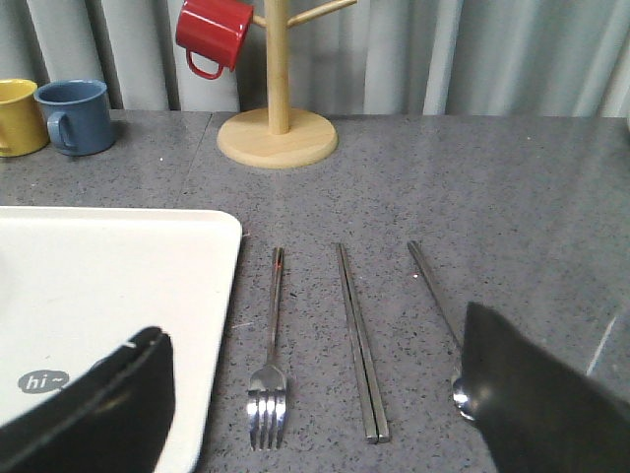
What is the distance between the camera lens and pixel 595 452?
0.219 ft

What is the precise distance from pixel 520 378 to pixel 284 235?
1.215 feet

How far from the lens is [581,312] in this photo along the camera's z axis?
0.381m

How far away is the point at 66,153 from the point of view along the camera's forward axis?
0.561 m

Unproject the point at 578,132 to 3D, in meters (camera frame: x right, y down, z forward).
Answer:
(0.352, -0.122, 0.646)

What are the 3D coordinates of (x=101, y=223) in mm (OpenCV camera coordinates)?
(-196, -2, 456)

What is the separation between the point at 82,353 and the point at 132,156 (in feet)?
0.945

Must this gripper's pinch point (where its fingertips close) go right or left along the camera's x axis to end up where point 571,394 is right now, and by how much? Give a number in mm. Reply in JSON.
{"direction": "right", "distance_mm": 39}

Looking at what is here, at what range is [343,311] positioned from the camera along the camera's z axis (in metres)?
0.376

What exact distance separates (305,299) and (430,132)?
1.148 feet

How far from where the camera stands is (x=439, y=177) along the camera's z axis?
1.782 feet

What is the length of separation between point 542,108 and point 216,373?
0.612 metres

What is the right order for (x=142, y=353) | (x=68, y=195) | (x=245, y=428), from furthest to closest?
(x=68, y=195), (x=245, y=428), (x=142, y=353)

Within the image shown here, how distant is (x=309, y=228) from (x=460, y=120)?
32.7 centimetres

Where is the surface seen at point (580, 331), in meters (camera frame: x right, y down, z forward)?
(0.201, 0.079, 0.366)

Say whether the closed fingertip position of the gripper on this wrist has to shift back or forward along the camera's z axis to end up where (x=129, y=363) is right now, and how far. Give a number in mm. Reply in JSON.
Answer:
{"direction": "back", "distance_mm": 23}

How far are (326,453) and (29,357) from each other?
0.697ft

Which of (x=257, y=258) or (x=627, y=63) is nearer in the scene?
(x=257, y=258)

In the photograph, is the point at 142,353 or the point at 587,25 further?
the point at 587,25

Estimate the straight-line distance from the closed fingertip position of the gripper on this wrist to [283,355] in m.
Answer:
0.235

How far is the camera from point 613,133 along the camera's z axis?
2.117 feet

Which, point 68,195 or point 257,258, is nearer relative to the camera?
point 257,258

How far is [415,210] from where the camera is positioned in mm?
492

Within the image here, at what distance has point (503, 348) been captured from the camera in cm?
9.6

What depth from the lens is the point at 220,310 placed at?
36.7 cm

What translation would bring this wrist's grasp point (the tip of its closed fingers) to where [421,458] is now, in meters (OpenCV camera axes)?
(0.061, 0.104, 0.169)

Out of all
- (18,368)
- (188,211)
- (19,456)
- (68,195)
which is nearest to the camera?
(19,456)
